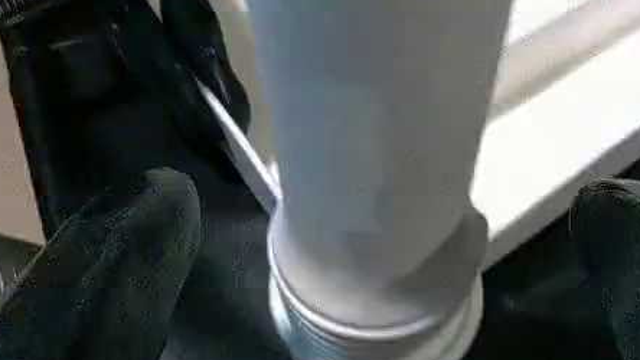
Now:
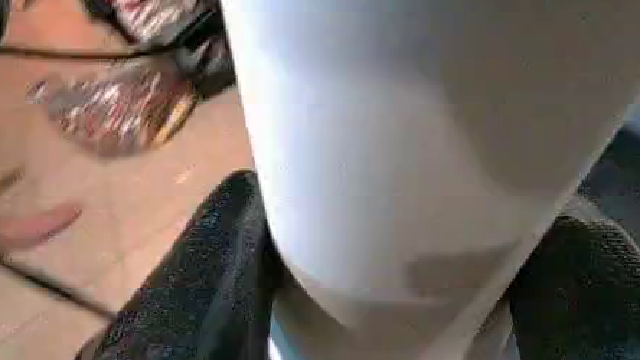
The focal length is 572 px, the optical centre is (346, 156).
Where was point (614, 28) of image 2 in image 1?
on the gripper
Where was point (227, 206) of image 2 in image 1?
on the gripper
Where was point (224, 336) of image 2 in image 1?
on the gripper
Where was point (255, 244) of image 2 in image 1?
on the gripper
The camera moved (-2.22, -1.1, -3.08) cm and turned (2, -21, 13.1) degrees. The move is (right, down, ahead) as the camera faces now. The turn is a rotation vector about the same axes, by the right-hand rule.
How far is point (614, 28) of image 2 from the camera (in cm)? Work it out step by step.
Match in image 1: it moves with the camera, so can't triangulate
Estimated depth ≈ 4.5 cm
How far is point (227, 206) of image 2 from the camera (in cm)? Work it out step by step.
Match in image 1: it moves with the camera, so can't triangulate
Estimated depth ≈ 8.5 cm
